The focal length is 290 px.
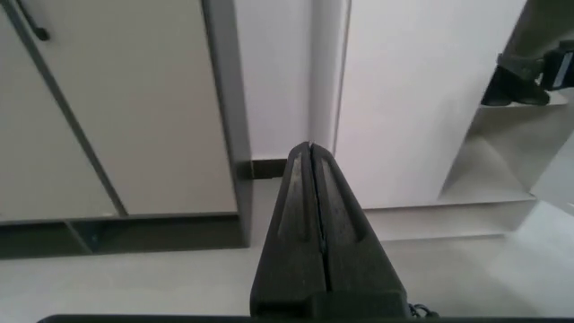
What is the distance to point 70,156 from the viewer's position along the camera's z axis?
15.61 inches

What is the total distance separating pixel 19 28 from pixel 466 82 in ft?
1.624

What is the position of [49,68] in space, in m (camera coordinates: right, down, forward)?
(-0.261, -0.108, 0.320)

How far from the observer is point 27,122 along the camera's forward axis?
14.19 inches

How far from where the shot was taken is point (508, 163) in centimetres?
54.9

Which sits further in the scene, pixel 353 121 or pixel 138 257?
pixel 138 257

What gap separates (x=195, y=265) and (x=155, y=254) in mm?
87

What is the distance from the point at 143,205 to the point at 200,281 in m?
0.166

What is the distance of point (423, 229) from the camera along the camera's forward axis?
22.28 inches

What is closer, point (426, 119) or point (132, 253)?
point (426, 119)

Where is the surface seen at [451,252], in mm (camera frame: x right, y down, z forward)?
(313, 164, 550)

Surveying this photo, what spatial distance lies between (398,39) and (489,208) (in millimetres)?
452

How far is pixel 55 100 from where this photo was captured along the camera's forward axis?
1.129 ft

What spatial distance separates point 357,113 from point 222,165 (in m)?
0.200

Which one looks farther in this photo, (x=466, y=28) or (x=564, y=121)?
(x=564, y=121)

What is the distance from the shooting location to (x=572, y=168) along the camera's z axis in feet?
1.433

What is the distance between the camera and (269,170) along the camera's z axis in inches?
27.65

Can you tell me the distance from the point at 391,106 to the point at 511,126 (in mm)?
335

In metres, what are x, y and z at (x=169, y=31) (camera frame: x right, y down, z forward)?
(-0.121, -0.139, 0.302)

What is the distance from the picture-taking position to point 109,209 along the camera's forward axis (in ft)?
1.536

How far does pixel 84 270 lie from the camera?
534 mm
